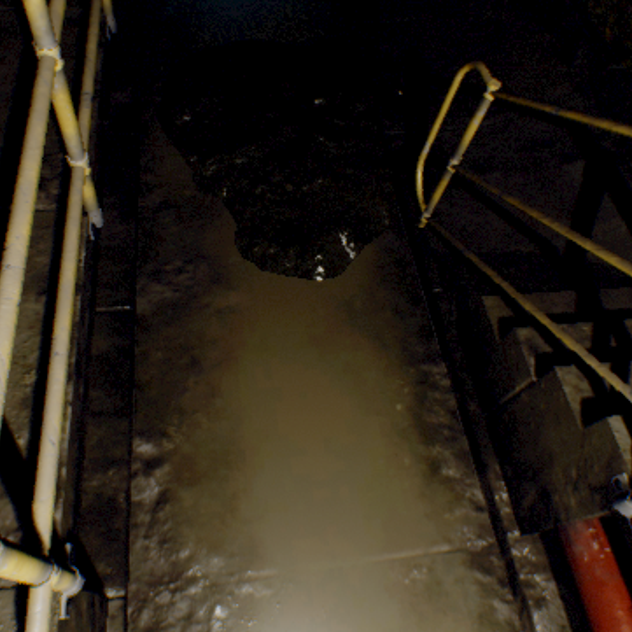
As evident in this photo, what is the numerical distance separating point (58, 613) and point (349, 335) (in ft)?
6.37

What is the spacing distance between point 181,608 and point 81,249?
154 cm

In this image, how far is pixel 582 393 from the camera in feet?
7.50

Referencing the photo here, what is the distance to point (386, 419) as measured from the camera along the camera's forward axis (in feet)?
9.80

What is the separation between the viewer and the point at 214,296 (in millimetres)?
3132

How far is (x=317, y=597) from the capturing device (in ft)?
8.48

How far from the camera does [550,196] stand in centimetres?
351

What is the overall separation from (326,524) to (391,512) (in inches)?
12.4

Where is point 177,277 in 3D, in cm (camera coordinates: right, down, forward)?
(-79, -24, 315)

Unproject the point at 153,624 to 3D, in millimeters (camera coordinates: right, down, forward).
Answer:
(-670, 1219, 2440)

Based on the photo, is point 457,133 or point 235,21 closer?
point 457,133

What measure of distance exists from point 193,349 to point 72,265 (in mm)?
1330

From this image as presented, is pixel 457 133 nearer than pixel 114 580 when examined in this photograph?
No

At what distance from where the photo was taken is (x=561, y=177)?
11.6 feet

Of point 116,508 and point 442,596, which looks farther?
point 442,596

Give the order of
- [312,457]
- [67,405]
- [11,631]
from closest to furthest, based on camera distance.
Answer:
[11,631] < [67,405] < [312,457]

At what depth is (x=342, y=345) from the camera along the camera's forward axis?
3.13m

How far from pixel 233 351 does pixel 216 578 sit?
1035 millimetres

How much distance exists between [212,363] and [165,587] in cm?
100

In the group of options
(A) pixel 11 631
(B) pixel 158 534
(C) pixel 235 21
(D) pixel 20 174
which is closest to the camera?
(D) pixel 20 174

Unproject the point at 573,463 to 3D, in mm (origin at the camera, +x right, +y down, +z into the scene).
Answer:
(971, 535, 2277)

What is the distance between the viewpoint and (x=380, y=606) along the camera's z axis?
2613 millimetres

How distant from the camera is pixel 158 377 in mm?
2881
